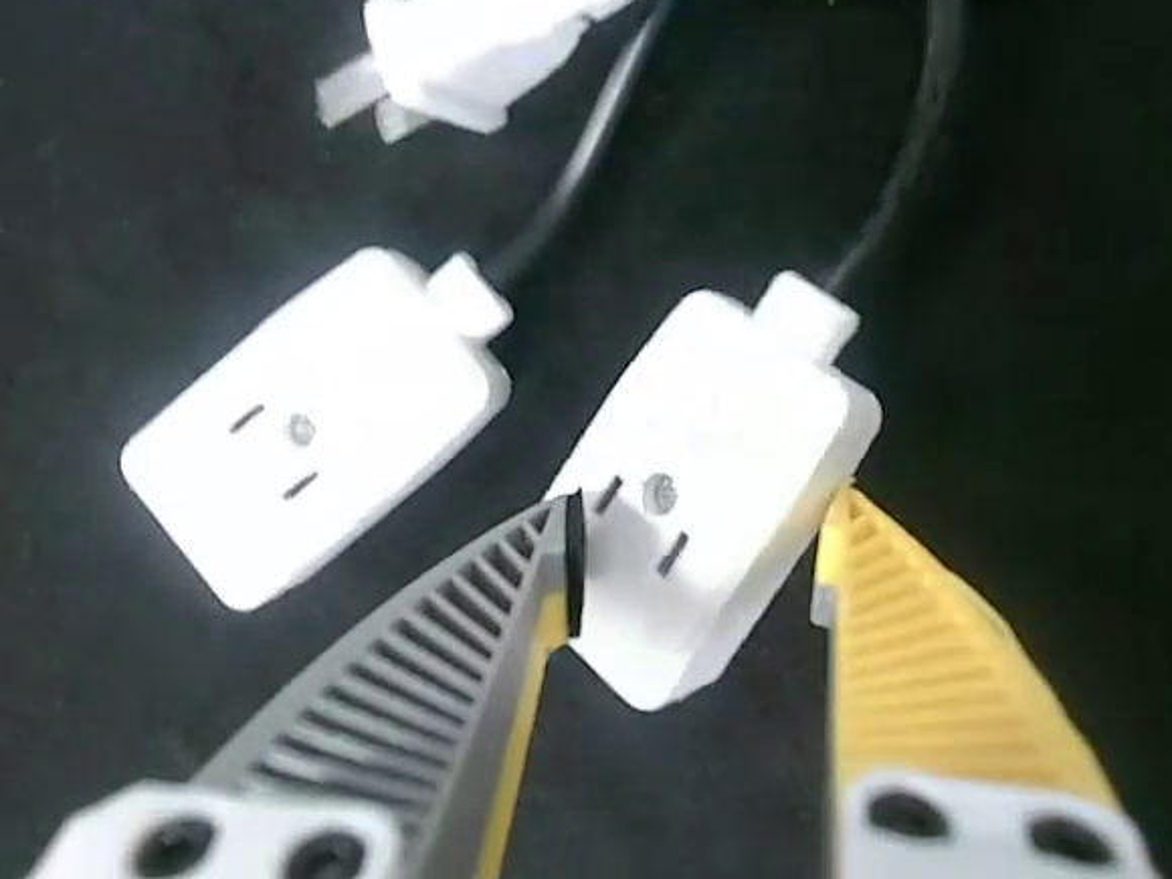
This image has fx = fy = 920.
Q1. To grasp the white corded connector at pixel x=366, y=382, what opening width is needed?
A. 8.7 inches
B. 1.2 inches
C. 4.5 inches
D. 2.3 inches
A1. B

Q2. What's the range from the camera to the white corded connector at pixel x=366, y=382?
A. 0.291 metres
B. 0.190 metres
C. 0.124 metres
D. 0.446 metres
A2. C

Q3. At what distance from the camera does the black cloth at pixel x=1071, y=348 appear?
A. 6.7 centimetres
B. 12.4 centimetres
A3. B

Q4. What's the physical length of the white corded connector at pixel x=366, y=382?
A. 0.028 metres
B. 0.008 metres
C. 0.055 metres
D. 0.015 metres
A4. C

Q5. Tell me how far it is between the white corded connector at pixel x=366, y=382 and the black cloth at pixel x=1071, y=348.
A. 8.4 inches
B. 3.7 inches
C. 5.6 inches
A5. B

